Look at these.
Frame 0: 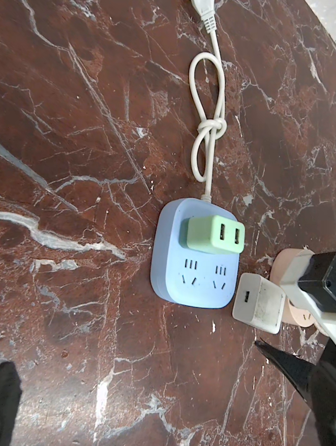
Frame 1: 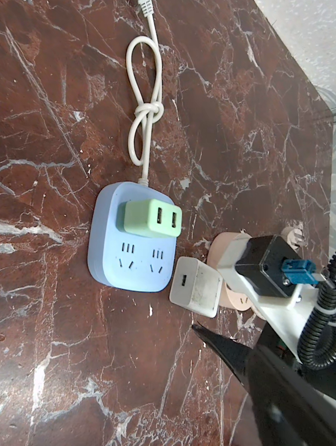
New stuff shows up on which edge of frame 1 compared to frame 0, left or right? right
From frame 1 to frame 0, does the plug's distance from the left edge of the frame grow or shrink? grow
